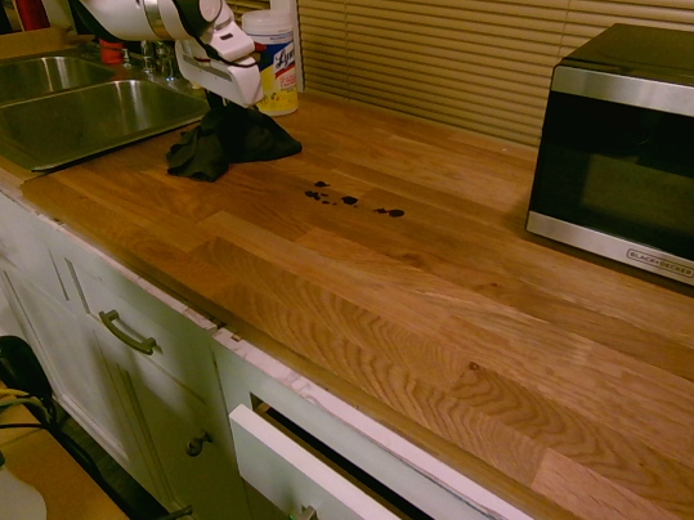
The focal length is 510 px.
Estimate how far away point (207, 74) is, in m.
0.86
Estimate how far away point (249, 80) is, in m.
0.81
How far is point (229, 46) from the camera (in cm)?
78.0
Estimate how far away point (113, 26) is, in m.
0.69
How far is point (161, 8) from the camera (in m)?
0.67
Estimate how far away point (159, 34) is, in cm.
70.0
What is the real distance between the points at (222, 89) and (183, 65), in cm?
11.5
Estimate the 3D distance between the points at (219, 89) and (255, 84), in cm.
8.1
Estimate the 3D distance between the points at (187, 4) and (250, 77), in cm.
15.8
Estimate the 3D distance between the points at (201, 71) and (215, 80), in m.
0.04
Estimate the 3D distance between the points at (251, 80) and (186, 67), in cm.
17.4
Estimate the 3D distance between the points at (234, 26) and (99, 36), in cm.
19.9
